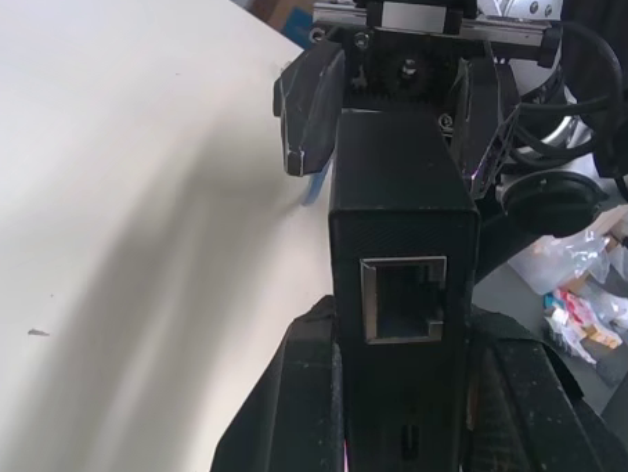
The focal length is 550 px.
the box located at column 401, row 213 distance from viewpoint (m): 0.076
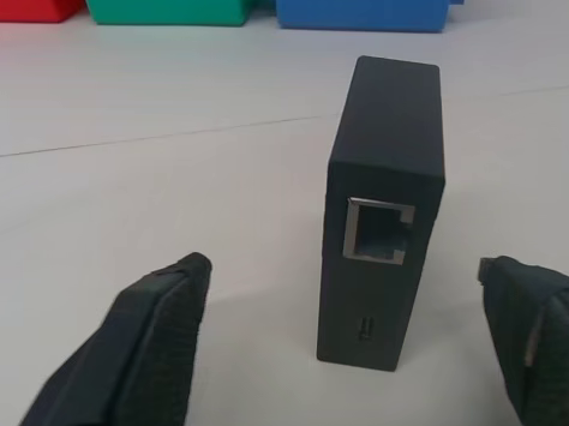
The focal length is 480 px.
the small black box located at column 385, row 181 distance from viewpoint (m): 0.084
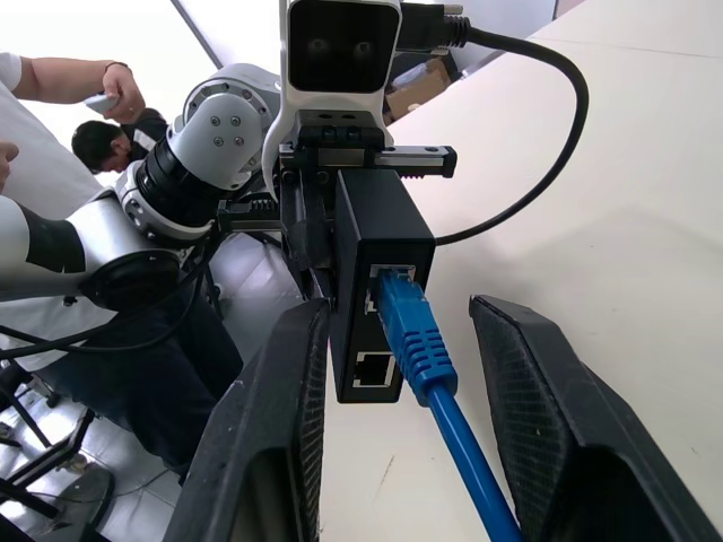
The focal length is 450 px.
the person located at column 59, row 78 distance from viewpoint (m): 0.864
